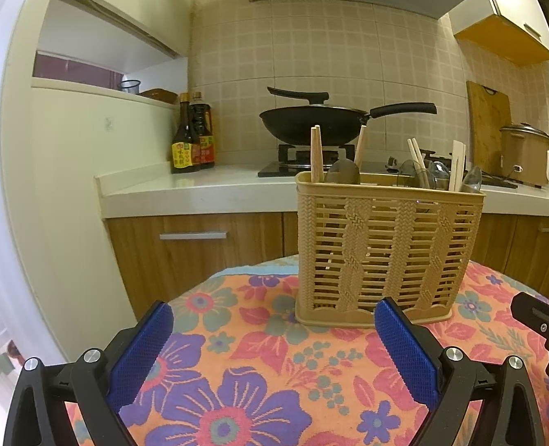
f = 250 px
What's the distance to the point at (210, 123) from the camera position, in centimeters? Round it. 87
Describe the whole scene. A tan woven-look basket holding spoons and sticks stands on a table with a colorful floral cover in a kitchen. Behind it, a black wok with a lid sits on a stove on a white counter, with two dark bottles to the left and a wooden board and a pot to the right. Black gripper fingers with blue pads reach in from the bottom of the view.
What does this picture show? It shows a kitchen seen from a gripper's camera, with a basket of utensils on a floral-covered table and a wok on the stove behind it.
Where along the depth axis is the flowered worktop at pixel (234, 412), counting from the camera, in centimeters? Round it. 15
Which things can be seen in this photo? A basket, spoons, sticks, a floral-covered table, a wok with a lid, a stove, bottles, a wooden board, a pot, cabinets and gripper fingers.
